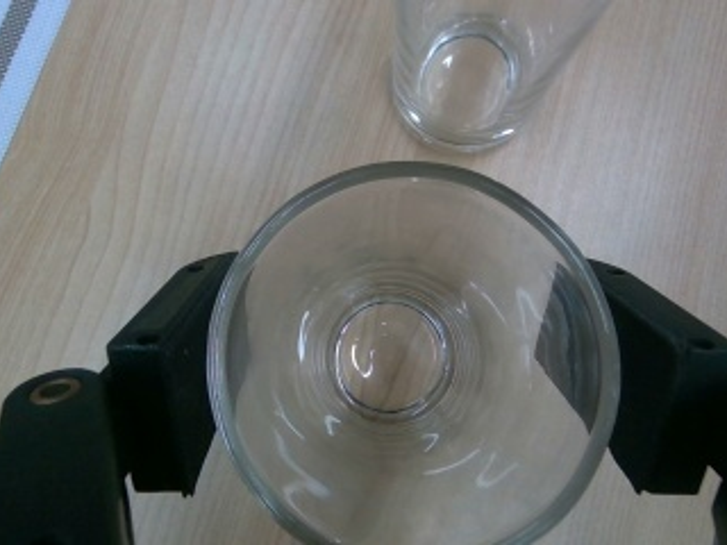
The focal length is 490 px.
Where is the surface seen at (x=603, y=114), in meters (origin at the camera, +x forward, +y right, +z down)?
(0.196, 0.095, -0.062)

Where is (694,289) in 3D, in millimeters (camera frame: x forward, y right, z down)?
(185, 123, 6)

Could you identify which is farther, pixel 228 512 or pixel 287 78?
pixel 287 78

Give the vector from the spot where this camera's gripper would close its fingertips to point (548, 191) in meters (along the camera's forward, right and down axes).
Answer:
(0.078, 0.065, -0.039)

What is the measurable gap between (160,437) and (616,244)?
0.572ft

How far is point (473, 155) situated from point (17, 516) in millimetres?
180

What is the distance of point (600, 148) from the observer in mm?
194

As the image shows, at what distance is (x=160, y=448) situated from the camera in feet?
0.24

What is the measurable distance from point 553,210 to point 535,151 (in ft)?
0.08

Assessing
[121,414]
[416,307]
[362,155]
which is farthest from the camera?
[362,155]

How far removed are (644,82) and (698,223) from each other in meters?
0.06

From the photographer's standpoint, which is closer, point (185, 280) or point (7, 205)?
point (185, 280)

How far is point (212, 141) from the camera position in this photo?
200mm

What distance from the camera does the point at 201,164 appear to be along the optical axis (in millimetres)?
198

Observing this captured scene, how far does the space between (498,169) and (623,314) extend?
0.12 metres

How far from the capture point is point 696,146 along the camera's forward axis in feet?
0.63

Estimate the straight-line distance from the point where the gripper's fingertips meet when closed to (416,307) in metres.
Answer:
0.06

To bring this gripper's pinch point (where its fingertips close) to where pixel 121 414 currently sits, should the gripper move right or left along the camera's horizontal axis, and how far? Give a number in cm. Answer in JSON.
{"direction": "left", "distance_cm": 4.3}

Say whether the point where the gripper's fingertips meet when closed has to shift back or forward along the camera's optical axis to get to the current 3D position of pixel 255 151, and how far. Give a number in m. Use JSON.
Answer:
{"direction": "forward", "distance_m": 0.085}

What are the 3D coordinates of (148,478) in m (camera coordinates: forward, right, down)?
(0.077, -0.034, 0.032)

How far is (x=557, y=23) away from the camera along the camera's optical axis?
0.612 ft

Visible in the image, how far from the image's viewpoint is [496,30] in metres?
0.19

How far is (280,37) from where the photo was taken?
205 millimetres

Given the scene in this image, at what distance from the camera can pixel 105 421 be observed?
0.06 meters

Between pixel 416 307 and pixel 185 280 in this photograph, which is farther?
pixel 416 307

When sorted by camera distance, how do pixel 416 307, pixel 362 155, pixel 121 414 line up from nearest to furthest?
pixel 121 414 < pixel 416 307 < pixel 362 155
